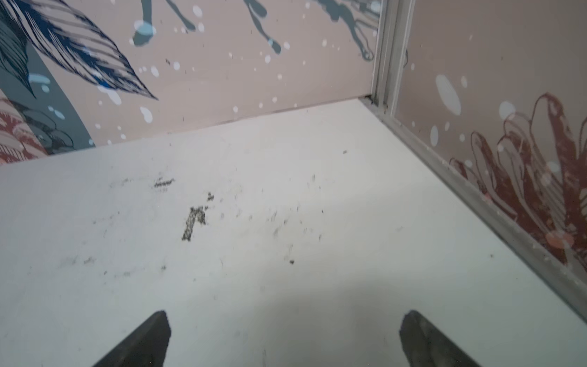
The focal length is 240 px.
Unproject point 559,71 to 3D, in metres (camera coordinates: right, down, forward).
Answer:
(0.236, -0.093, 0.220)

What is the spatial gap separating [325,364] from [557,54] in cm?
31.2

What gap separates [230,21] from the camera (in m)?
0.388

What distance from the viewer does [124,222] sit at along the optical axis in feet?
0.879

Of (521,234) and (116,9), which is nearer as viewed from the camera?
(521,234)

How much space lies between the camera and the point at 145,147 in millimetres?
389

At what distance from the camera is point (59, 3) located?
1.097 feet

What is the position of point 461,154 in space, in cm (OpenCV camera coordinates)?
(23.5, -3.7, 34.1)

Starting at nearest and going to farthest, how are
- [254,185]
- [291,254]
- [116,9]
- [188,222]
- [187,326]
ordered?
[187,326]
[291,254]
[188,222]
[254,185]
[116,9]

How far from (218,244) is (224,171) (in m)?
0.119

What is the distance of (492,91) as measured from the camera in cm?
28.2

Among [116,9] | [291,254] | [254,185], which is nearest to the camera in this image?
[291,254]

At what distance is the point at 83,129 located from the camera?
0.428 m

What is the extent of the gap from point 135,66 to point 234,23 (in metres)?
0.182

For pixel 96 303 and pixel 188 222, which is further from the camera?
pixel 188 222

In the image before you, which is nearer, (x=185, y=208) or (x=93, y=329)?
(x=93, y=329)

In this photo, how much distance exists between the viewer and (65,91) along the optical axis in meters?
0.392

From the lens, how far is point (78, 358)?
0.168 metres

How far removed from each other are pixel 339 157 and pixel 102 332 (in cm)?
29.7

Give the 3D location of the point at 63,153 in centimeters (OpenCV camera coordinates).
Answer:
(-44.5, -5.4, 44.0)

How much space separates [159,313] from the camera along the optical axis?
3.42 inches

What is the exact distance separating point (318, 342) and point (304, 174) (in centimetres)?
18.2

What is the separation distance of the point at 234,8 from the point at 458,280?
17.52 inches
